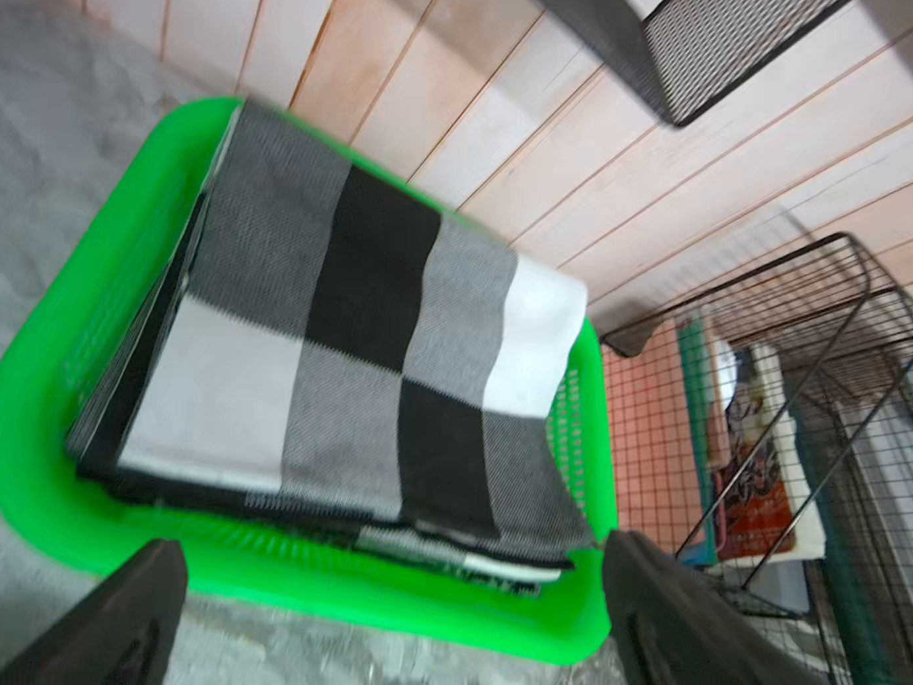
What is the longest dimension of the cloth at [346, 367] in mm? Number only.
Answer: 305
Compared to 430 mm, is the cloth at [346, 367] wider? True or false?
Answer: False
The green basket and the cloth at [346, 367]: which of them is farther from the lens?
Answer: cloth
